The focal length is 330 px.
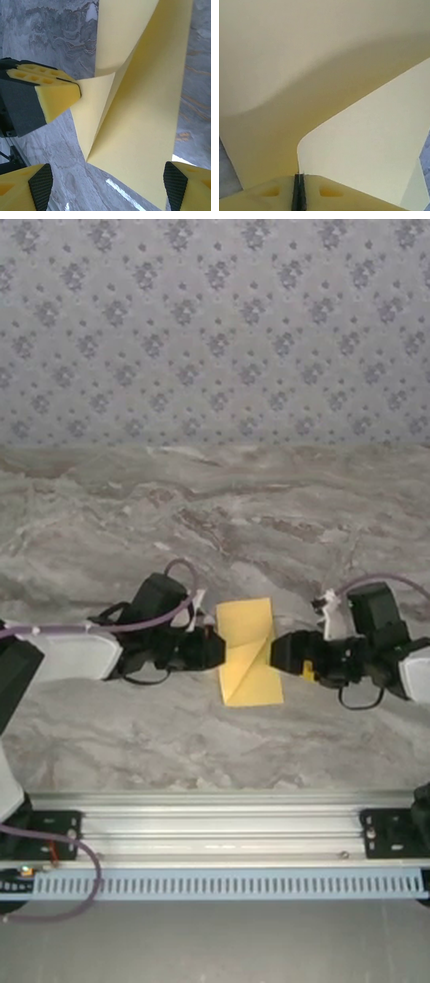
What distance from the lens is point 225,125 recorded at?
103mm

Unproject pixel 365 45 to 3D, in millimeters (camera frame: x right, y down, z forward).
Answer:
(18, -26, 144)

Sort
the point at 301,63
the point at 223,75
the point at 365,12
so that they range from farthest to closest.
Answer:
the point at 365,12
the point at 301,63
the point at 223,75

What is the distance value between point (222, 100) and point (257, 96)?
0.013 m

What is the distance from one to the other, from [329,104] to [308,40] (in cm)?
2.6

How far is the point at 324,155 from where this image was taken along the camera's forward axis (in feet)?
0.390

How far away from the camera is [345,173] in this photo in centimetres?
12.4

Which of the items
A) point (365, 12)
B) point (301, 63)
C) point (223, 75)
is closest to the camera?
point (223, 75)

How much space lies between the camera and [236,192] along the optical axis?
0.355 feet

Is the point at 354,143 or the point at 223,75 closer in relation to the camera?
the point at 223,75

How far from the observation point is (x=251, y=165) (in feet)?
0.362

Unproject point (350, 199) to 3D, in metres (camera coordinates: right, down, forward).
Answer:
(0.006, 0.021, 0.077)

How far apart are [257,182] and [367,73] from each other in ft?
0.215

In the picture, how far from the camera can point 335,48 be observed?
0.132 metres

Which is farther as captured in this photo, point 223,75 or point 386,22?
point 386,22

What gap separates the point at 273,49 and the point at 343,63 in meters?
0.034

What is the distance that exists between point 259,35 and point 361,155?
0.192 ft

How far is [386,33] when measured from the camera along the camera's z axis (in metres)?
0.153

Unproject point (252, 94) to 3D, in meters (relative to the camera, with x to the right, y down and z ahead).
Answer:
(-0.024, -0.004, 0.108)

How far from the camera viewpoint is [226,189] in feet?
0.346

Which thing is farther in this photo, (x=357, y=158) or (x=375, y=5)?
(x=375, y=5)

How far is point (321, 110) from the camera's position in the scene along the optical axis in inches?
5.06

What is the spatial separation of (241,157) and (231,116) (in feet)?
0.047
